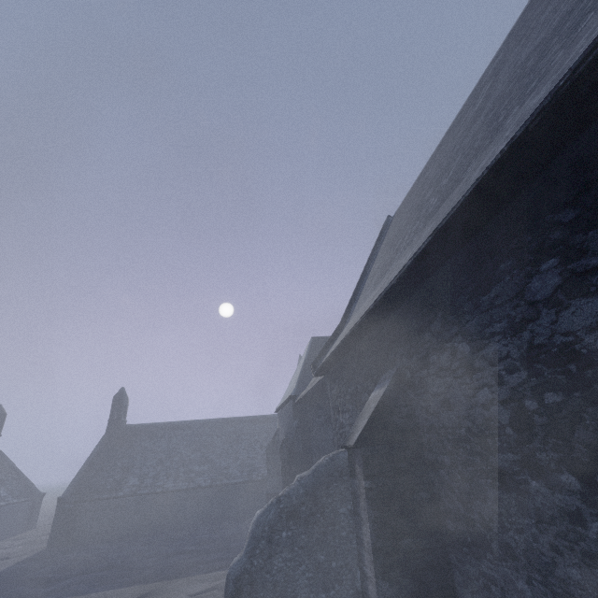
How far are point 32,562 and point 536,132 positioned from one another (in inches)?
1231

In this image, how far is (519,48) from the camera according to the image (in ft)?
17.8

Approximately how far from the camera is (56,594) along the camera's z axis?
13609 mm

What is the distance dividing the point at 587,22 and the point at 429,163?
277 inches

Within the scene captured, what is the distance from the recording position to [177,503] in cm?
2550

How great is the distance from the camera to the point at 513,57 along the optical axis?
5.56m

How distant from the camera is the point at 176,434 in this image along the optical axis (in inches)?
1266

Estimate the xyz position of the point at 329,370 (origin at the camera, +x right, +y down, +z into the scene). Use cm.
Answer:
(93, 219, 918)

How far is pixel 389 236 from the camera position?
1062 cm

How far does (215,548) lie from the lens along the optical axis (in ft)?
59.7

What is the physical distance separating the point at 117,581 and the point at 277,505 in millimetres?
14298

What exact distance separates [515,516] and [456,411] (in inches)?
44.0

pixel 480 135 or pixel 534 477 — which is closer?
pixel 534 477

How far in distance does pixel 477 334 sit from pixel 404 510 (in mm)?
2739

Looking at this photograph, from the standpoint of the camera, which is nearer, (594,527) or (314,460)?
(594,527)

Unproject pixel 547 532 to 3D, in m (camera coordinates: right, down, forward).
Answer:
(2.24, 2.10, 2.70)

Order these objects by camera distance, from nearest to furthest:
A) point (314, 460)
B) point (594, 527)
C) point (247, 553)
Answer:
point (594, 527) → point (247, 553) → point (314, 460)

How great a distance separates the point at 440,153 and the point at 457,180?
4141 millimetres

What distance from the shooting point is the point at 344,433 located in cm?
795

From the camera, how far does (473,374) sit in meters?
3.55

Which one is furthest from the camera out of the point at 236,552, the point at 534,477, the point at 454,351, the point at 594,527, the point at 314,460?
the point at 236,552

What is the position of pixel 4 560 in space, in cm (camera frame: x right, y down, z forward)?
(-2029, 1797, 2058)

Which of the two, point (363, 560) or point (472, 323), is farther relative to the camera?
point (363, 560)
